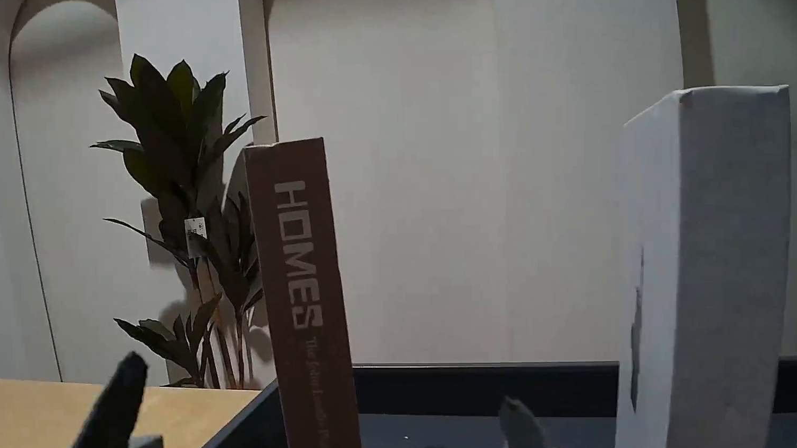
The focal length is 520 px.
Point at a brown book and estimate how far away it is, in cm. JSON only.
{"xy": [288, 174], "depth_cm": 25.1}
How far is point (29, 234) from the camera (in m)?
2.287
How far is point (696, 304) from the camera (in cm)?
16.7
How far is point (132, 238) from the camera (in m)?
2.134
